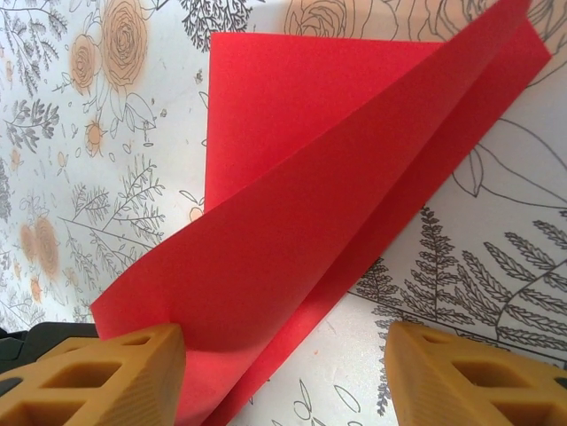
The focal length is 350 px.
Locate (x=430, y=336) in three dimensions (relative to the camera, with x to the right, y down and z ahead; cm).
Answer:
(3.4, 2.9, 8.2)

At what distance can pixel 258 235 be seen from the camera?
8.2 cm

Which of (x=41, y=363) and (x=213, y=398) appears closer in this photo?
(x=41, y=363)

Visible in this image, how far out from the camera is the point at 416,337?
0.263ft

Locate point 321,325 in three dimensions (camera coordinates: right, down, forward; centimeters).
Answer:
(1.1, 3.5, 10.8)

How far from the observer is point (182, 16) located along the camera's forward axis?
12.8 centimetres

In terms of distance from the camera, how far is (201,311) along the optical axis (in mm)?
93

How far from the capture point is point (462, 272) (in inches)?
3.18

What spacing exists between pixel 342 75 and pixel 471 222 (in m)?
0.05

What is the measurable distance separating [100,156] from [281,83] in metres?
0.13

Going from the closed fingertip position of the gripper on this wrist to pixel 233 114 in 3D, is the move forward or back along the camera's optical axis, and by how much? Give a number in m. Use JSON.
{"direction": "forward", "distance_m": 0.017}

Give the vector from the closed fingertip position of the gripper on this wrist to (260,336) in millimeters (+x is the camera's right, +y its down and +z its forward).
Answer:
(-7, 1, 5)

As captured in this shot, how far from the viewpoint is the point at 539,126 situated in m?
0.07

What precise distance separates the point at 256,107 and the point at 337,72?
0.090 ft

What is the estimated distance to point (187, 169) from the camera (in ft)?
0.46

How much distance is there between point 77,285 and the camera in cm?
22.6

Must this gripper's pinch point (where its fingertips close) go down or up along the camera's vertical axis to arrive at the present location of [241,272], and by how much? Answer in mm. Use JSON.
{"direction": "up", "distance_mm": 19}

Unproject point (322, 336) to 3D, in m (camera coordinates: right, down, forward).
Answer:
(0.012, 0.039, 0.109)

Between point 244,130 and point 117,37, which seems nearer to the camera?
point 244,130

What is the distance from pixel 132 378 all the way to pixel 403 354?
0.198 ft

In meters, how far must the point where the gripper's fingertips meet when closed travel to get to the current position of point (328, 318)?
0.02

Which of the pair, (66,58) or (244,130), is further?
(66,58)

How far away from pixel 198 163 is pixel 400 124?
85 millimetres

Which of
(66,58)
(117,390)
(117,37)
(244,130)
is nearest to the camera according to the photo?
(117,390)

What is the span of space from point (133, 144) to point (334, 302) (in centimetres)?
11.9

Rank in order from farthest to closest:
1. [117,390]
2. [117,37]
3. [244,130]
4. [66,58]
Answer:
1. [66,58]
2. [117,37]
3. [244,130]
4. [117,390]

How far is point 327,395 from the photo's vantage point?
0.362 ft
